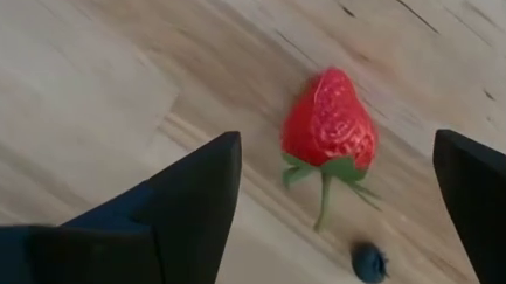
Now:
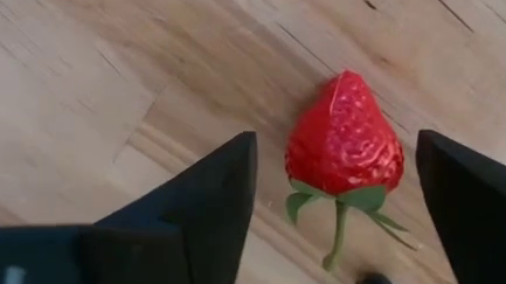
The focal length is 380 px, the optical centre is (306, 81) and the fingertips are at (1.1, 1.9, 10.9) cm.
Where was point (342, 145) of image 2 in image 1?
[322, 126]
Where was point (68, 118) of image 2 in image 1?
[111, 110]
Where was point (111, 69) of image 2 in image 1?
[145, 70]
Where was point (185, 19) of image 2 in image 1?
[202, 29]
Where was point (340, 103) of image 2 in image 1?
[323, 93]
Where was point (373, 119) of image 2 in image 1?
[349, 106]
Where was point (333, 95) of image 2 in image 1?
[318, 86]
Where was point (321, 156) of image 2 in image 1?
[307, 135]
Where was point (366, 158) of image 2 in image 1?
[341, 136]
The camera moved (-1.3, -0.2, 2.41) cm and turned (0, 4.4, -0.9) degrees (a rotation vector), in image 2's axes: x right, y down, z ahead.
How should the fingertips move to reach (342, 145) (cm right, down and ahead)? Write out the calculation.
Same point in image 1: (322, 126)
Lens distortion: small
Corrected for the turn = (322, 126) rotated by (0, -4.4, 0.9) degrees = (292, 126)
Parallax in x = 292 − 342 = -50 px
Pixels from centre = 292 − 306 = -14 px
Depth = (focal length × move right − pixels from centre × move ahead) ÷ parallax = (380 × (-1.3) − (-14) × 2.41) ÷ (-50) = (-494 − (-33.74)) ÷ (-50) = -460.26 ÷ (-50) = 9.2 cm
Right of the camera = (x − centre x) × depth ÷ focal length = (342 − 306) × 9.2 ÷ 380 = 0.9 cm
Down from the camera = (y − centre y) × depth ÷ focal length = (145 − 81) × 9.2 ÷ 380 = 1.5 cm
Offset = (right, down, depth) − fingertips = (0.9, 1.5, 9.2) − (1.1, 1.9, 10.9) = (-0.2, -0.4, -1.7) cm
Would closing now pinch that exact spot? yes
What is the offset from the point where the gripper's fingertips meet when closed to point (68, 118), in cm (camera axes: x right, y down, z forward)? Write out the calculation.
Same point in image 1: (111, 110)
Lens distortion: small, but the parallax is too slight for a reliable depth
Depth ≈ 12.8 cm
Right of the camera = (x − centre x) × depth ÷ focal length = (68 − 306) × 12.8 ÷ 380 = -8.0 cm
Down from the camera = (y − centre y) × depth ÷ focal length = (118 − 81) × 12.8 ÷ 380 = 1.2 cm
Offset = (right, down, depth) − fingertips = (-8.0, 1.2, 12.8) − (1.1, 1.9, 10.9) = (-9.1, -0.7, 1.9) cm
Would closing now pinch that exact spot? no
